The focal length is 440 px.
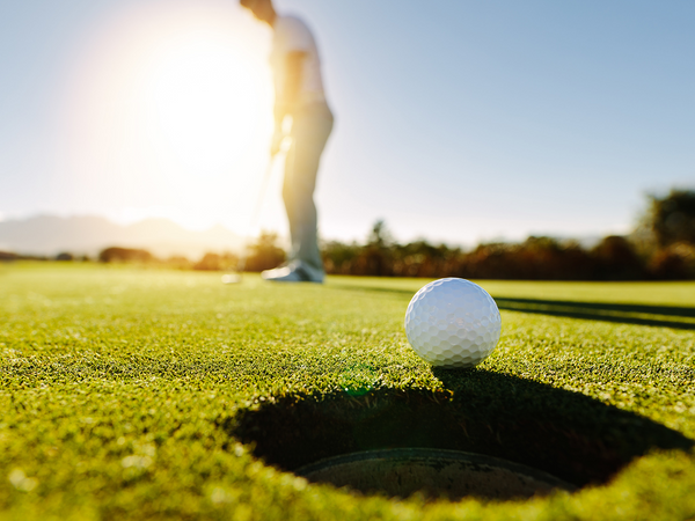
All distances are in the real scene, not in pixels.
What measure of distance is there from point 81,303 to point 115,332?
82.6 inches

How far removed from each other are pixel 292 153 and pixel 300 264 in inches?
78.4

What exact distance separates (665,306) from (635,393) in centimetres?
472

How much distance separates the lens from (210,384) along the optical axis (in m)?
1.56

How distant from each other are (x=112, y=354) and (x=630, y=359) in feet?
8.23

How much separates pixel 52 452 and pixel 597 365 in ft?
6.99

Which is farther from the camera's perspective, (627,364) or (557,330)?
(557,330)

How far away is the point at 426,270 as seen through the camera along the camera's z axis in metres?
16.6

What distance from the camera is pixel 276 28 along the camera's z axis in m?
7.34

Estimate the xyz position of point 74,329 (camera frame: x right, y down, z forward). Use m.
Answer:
(-1.81, 0.46, 2.70)

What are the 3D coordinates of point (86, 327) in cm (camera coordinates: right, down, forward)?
(-179, 46, 280)

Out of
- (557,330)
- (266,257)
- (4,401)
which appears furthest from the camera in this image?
(266,257)

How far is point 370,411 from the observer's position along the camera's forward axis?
1.62 m

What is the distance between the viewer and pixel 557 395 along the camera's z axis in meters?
1.62

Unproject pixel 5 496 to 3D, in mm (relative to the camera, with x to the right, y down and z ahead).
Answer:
(-741, 511, 869)

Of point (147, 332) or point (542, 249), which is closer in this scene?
point (147, 332)

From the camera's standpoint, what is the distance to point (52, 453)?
1.04m

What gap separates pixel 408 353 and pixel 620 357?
1.04m

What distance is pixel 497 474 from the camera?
5.12ft

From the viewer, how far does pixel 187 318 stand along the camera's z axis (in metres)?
3.23

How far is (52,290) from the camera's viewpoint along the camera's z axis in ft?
20.1

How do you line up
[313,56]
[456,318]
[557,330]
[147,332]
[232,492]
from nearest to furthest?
1. [232,492]
2. [456,318]
3. [147,332]
4. [557,330]
5. [313,56]
